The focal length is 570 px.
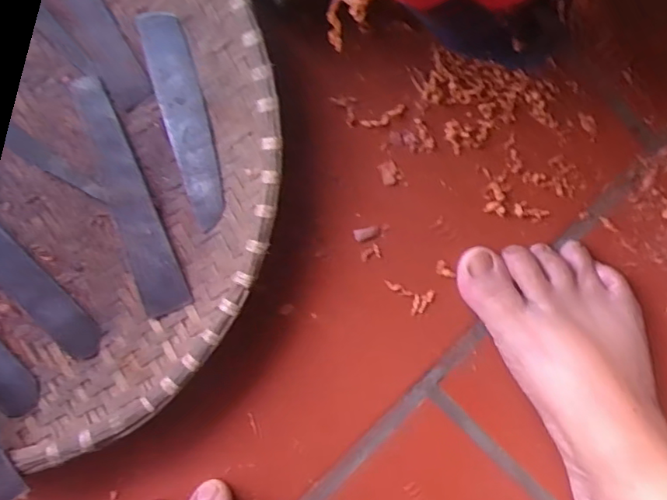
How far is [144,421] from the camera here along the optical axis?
280 mm

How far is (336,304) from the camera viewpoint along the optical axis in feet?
1.05

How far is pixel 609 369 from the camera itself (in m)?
0.29

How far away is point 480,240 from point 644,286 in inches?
4.21

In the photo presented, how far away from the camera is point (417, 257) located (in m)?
0.32

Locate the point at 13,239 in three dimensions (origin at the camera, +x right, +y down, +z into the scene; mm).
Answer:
(-161, -5, 285)

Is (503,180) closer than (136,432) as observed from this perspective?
No

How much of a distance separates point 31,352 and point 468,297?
0.772 ft

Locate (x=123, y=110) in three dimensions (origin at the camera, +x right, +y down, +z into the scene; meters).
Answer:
(-0.108, -0.072, 0.291)

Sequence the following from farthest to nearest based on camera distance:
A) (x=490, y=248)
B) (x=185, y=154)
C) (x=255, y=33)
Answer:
(x=490, y=248), (x=185, y=154), (x=255, y=33)

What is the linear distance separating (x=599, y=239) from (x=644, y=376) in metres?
0.08

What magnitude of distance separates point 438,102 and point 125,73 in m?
0.16

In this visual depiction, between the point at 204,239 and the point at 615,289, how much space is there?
230mm

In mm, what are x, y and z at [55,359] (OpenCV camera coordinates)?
(-144, 57, 293)

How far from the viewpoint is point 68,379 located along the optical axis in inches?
11.75

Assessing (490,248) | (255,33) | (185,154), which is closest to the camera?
(255,33)

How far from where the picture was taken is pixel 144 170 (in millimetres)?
296

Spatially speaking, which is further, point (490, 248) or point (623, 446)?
point (490, 248)

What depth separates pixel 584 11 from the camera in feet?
1.03

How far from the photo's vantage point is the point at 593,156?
0.33 meters

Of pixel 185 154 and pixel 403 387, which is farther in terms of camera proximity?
pixel 403 387

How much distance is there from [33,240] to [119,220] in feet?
0.14

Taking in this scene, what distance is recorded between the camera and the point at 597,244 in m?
0.33
